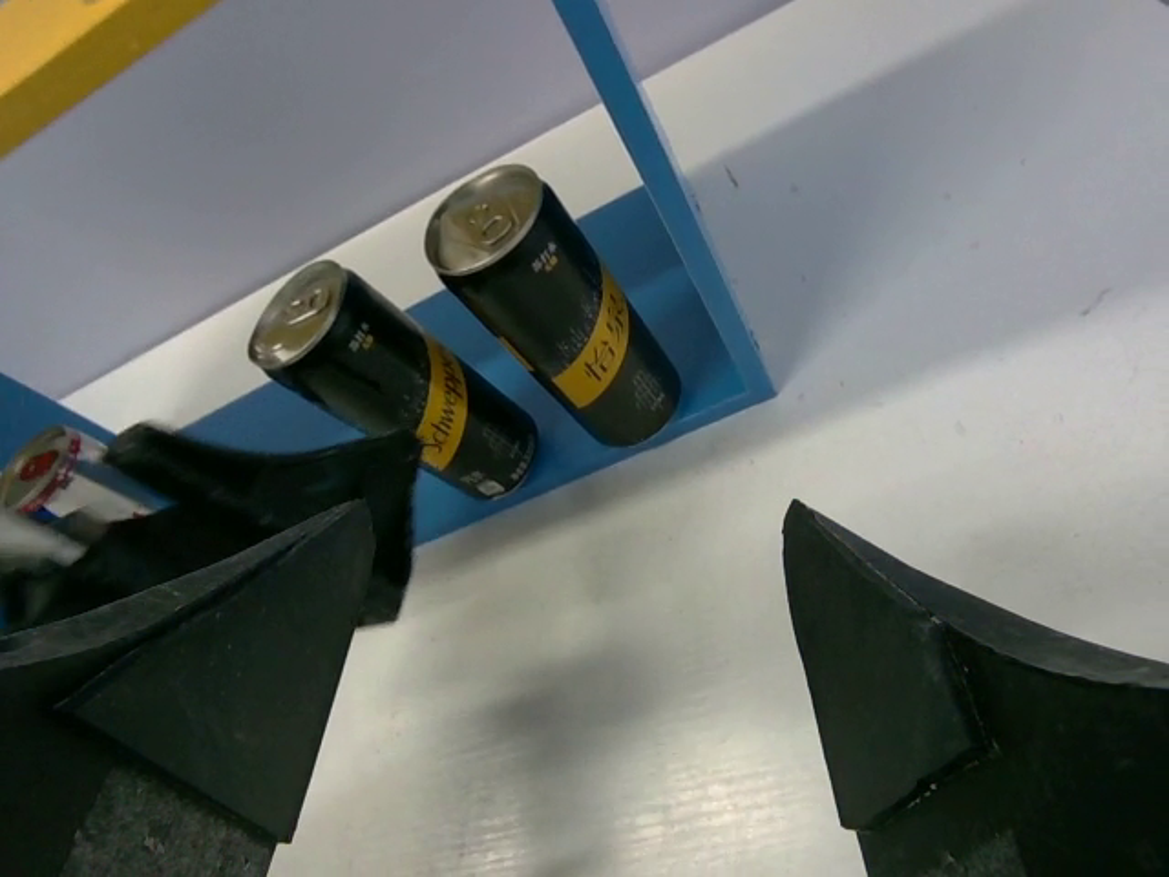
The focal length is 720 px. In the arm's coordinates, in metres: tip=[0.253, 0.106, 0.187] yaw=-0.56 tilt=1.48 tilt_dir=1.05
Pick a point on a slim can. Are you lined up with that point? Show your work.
Slim can: at (59, 475)
Going straight down, the gripper lands at: (800, 711)
Gap right in the image: about -0.322 m
Gap up in the image: about 0.116 m
Image right, in the arm's axes = (cos(yaw), sin(yaw)) = (cos(-0.56), sin(-0.56)) = (0.847, -0.531)
Image up, in the arm's axes = (-sin(yaw), cos(yaw)) = (0.531, 0.847)
Move = gap right * image right + gap up * image up = -0.322 * (0.847, -0.531) + 0.116 * (0.531, 0.847) = (-0.211, 0.269) m
Goal = tip + move = (0.253, 0.106) + (-0.211, 0.269) = (0.042, 0.375) m
Length of the move = sqrt((-0.211)^2 + 0.269^2) = 0.342 m
Lined up (within 0.02 m)? 0.342 >= 0.02, so no
